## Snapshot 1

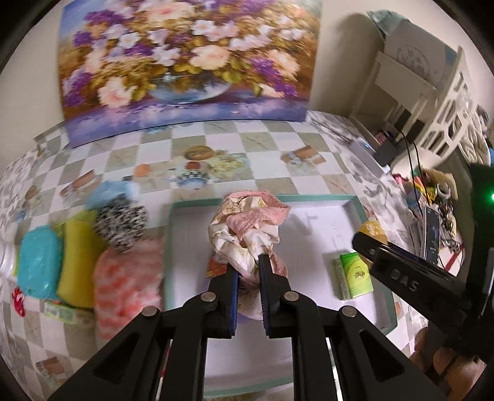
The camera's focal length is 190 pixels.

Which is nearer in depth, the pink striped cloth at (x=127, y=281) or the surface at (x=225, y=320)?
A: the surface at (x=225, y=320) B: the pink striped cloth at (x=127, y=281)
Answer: A: the surface at (x=225, y=320)
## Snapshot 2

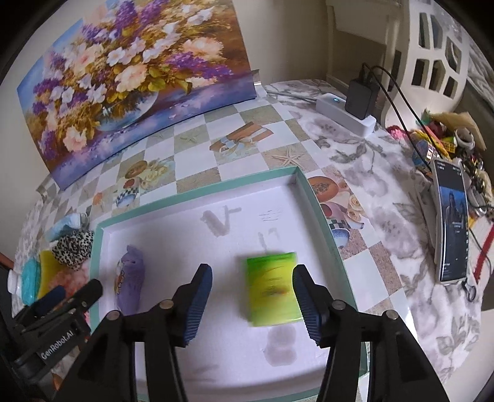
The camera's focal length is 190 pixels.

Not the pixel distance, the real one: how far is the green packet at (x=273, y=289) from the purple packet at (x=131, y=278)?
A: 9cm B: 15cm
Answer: B: 15cm
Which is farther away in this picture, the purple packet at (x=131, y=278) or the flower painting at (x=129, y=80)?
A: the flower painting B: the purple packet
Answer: A: the flower painting
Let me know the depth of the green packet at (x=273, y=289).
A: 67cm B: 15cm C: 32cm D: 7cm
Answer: B: 15cm
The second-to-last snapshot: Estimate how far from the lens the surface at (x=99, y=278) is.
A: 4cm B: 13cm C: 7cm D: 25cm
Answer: B: 13cm
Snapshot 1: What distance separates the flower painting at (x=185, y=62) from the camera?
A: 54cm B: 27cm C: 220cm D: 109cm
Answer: B: 27cm
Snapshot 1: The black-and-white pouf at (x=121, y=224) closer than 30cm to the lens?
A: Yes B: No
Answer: A: Yes
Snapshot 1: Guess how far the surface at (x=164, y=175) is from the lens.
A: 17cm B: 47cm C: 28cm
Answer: C: 28cm
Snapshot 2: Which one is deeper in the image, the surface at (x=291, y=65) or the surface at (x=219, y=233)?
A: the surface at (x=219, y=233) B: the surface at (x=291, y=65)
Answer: B: the surface at (x=291, y=65)
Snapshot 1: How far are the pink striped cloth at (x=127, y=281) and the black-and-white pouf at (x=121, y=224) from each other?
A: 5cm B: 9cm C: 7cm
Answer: C: 7cm
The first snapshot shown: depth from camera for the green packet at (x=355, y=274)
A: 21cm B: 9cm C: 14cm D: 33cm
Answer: A: 21cm
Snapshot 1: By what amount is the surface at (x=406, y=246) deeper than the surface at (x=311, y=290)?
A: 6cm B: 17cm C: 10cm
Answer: A: 6cm
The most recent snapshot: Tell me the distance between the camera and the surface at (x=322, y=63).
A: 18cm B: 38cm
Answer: B: 38cm
